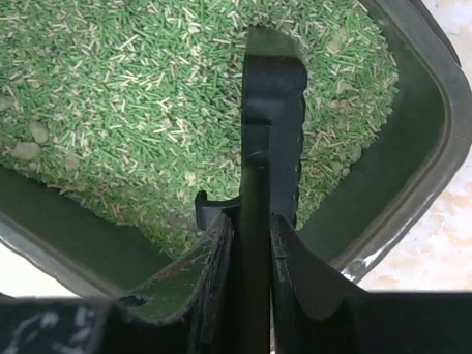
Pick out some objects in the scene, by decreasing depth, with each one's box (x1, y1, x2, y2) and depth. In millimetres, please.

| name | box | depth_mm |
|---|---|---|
| gray stone | [64, 155, 80, 172] | 268 |
| gray stone | [11, 142, 40, 160] | 260 |
| gray stone | [30, 121, 49, 144] | 259 |

